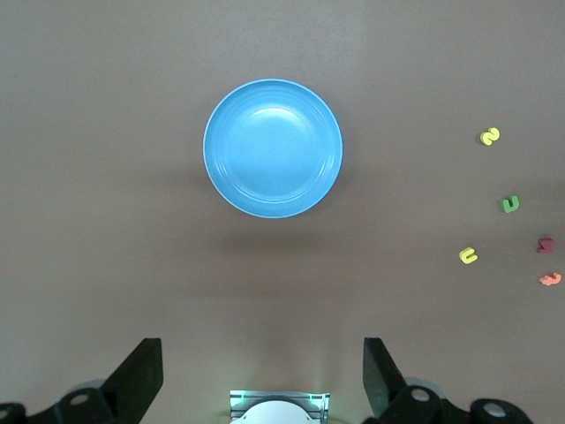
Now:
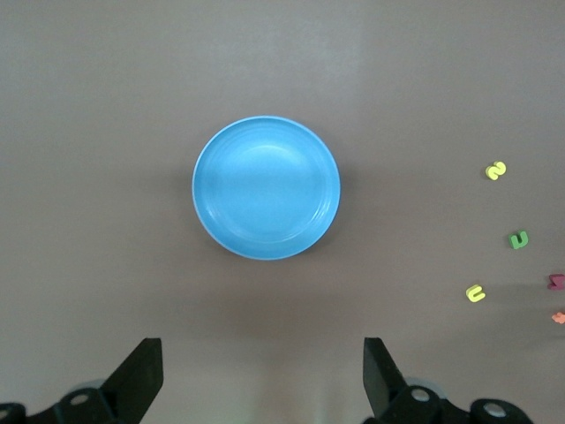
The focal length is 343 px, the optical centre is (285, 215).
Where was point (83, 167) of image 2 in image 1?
[99, 127]
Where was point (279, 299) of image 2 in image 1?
[282, 258]
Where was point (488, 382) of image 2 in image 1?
[478, 342]
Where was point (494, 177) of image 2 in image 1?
[488, 143]
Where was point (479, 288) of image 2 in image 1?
[472, 250]
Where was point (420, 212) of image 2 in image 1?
[417, 175]
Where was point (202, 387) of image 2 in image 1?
[209, 342]
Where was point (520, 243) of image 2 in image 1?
[511, 207]
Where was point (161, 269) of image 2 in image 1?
[171, 228]
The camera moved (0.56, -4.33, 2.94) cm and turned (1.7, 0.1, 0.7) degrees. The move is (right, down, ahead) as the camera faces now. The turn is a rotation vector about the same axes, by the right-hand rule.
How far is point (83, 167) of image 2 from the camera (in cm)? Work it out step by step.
In image 1: (99, 127)
Lens distortion: small
With the camera's turn undone = (99, 127) rotated by (-1.7, -0.1, -0.7) degrees = (99, 140)
Parallax in y = 140 − 167 = -27 px
Pixels from centre = 140 − 215 = -75 px
Depth = (focal length × move down − pixels from centre × move ahead) / parallax = (343 × (-4.33) − (-75) × 2.94) / (-27) = (-1485.19 − (-220.5)) / (-27) = -1264.69 / (-27) = 46.8 cm
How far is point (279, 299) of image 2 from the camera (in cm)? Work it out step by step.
In image 1: (282, 258)
Lens distortion: small
With the camera's turn undone = (282, 258) rotated by (-1.7, -0.1, -0.7) degrees = (282, 268)
Parallax in y = 268 − 299 = -31 px
Pixels from centre = 268 − 215 = 53 px
Depth = (focal length × move down − pixels from centre × move ahead) / parallax = (343 × (-4.33) − 53 × 2.94) / (-31) = (-1485.19 − 155.82) / (-31) = -1641.01 / (-31) = 52.9 cm
